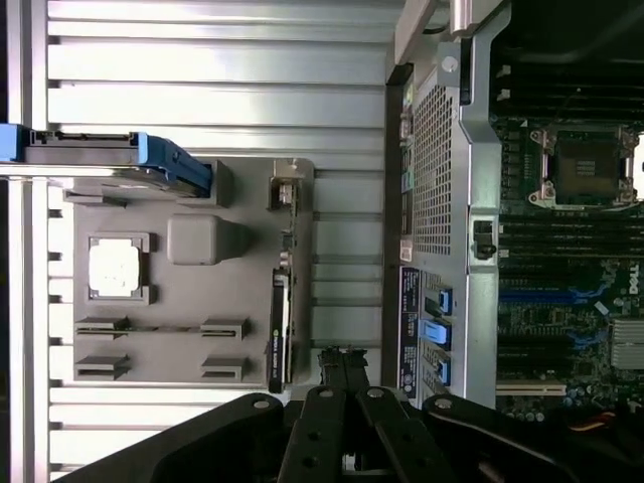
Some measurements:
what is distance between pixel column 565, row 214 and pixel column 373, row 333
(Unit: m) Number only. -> 0.203
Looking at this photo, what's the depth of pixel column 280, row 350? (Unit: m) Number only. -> 0.291
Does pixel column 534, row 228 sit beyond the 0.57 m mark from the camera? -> No
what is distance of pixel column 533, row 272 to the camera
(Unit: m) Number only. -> 0.352
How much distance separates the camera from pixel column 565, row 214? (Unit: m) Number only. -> 0.353
